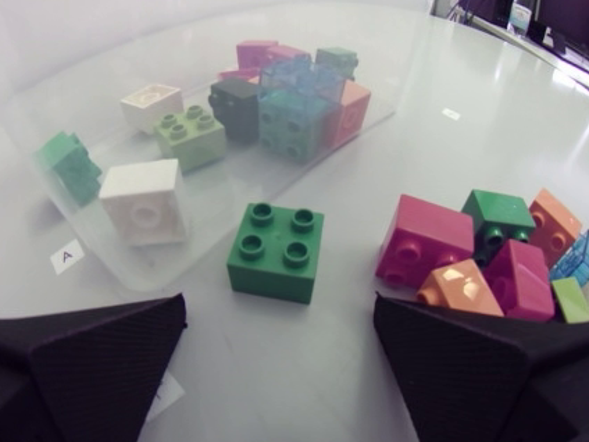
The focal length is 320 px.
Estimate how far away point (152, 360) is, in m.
0.08
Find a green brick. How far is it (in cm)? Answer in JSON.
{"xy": [275, 249], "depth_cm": 11.3}
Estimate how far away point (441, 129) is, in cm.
21.1
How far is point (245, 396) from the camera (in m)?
0.10
